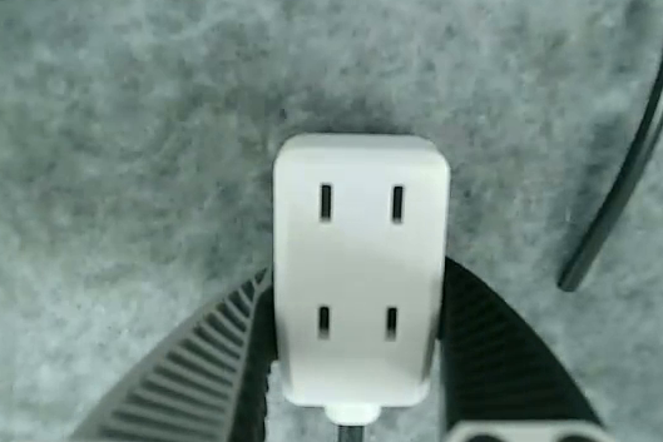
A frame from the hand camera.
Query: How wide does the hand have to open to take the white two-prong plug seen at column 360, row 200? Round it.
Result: About 3 centimeters.
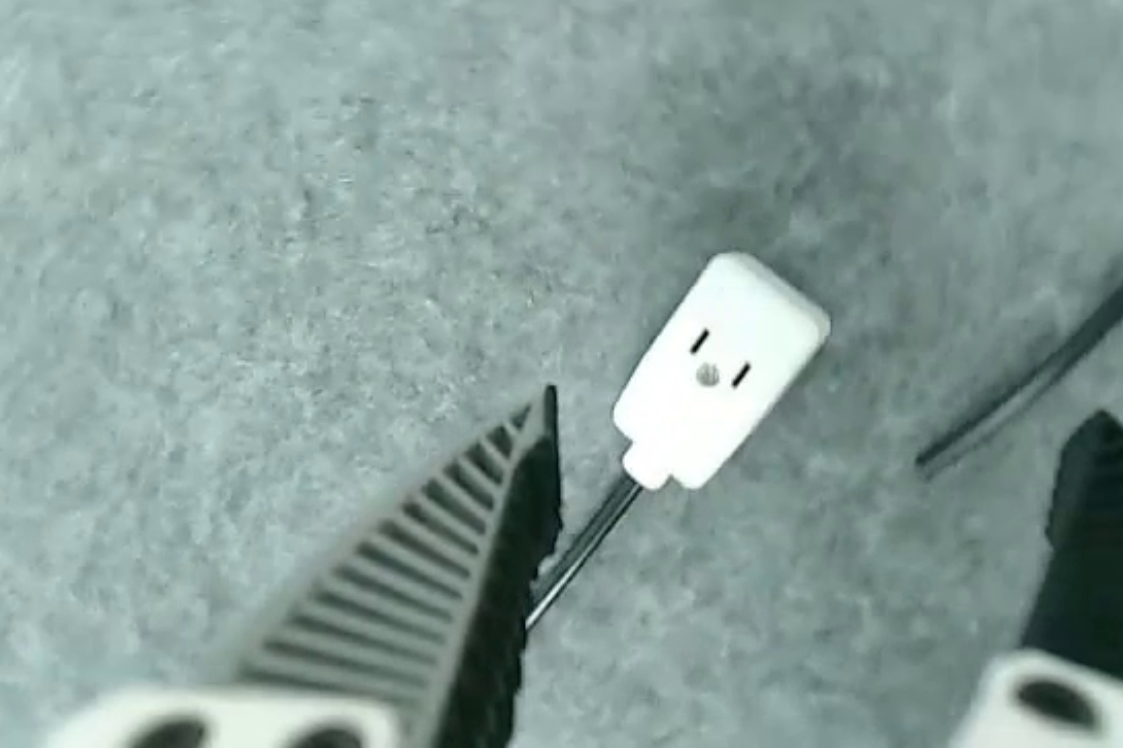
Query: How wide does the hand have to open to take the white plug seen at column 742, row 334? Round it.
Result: About 3 centimeters.
